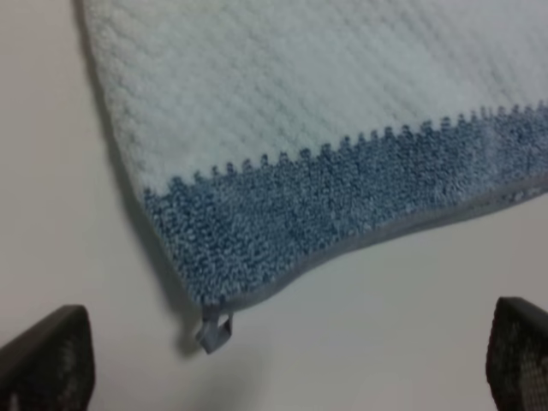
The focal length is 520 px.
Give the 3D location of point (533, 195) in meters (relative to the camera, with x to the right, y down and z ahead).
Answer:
(0.135, -0.006, 0.278)

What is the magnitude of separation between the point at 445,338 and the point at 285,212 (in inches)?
5.21

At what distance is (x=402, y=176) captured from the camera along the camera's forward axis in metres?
0.227

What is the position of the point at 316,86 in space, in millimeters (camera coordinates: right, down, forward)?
(15, -46, 199)

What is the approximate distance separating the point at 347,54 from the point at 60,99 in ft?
0.347

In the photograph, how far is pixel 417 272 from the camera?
261mm

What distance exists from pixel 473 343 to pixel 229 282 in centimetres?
17.3

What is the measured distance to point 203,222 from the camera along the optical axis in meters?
0.179

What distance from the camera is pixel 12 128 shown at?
17.4cm

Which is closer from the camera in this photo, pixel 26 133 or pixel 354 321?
pixel 26 133

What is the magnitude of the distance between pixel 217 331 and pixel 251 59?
0.102 meters

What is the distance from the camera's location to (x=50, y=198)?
18.3 cm

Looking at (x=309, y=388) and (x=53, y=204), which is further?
(x=309, y=388)

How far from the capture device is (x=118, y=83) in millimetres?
170

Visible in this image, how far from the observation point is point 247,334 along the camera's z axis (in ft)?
0.749

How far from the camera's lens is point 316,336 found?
244 millimetres

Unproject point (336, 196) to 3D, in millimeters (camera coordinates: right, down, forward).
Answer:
(24, -4, 212)

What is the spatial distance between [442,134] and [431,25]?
1.77 inches

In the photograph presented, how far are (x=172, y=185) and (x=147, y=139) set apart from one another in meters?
0.017

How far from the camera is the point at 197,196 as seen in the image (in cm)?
18.0

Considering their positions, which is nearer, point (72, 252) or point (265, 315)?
point (72, 252)
